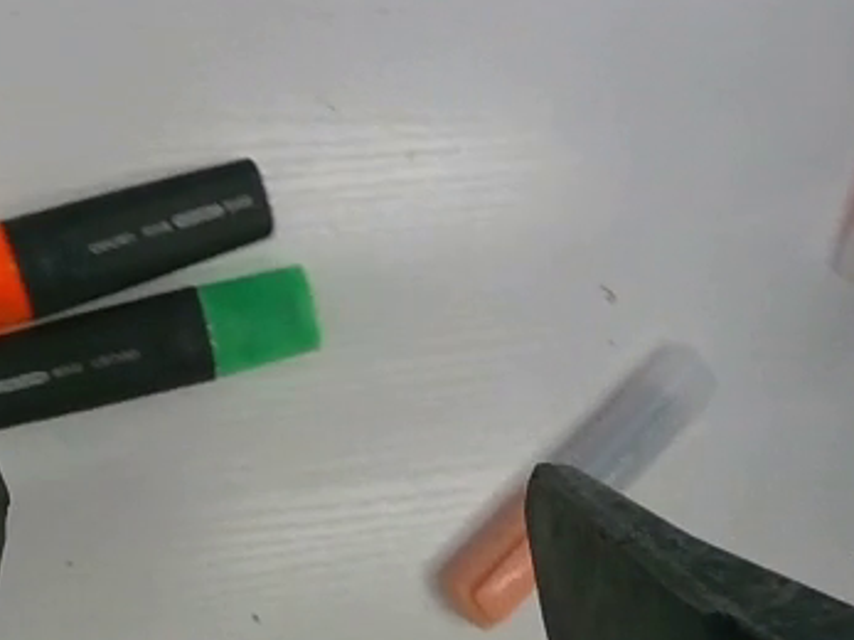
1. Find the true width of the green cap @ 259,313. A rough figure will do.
Just about 3 cm.
